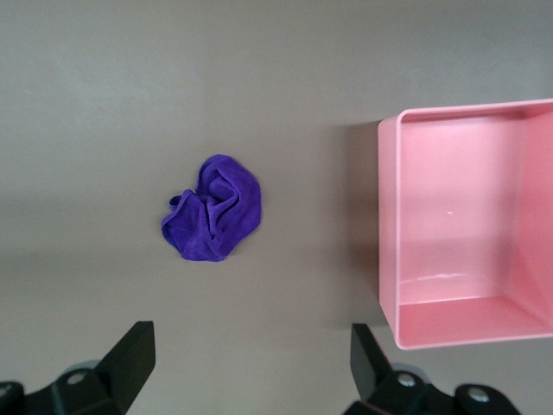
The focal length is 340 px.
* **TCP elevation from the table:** 350 mm
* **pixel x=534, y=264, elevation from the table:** 47 mm
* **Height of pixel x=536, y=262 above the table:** 50 mm
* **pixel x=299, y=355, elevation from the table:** 0 mm
